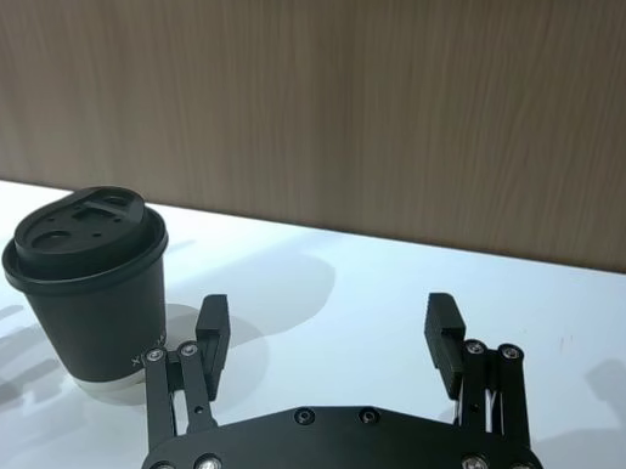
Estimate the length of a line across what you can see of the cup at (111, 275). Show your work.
Physical size ≈ 8.2 cm
Opposite edges: (41, 322), (168, 238)
Apparent size = sqrt((168 - 41)^2 + (322 - 238)^2) = 152 px
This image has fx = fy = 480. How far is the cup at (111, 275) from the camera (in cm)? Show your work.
Distance from the camera = focal length * physical size / apparent size = 480 * 8.2 / 152 = 25.9 cm
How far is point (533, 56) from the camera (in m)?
0.338
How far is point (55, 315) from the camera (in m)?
0.254
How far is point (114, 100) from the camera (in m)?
0.478
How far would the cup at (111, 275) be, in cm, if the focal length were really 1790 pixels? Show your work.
Distance from the camera = focal length * physical size / apparent size = 1790 * 8.2 / 152 = 96.6 cm
